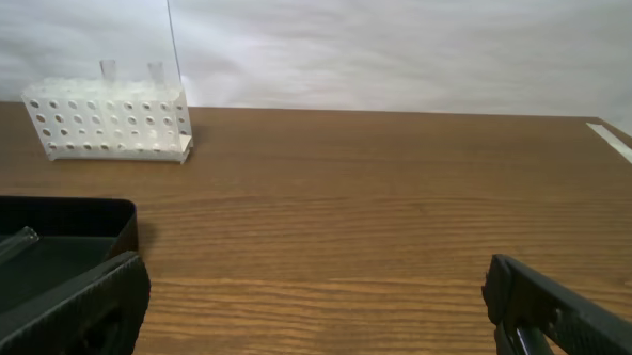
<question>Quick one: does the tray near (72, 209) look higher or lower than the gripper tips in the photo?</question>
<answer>Higher.</answer>
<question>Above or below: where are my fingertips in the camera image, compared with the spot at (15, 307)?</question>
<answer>Above.</answer>
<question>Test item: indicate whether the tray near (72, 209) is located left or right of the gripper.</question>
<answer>Left.</answer>
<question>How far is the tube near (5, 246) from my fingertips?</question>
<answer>36.0 centimeters.</answer>
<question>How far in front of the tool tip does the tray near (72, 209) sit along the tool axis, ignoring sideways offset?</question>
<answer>16.5 centimeters.</answer>
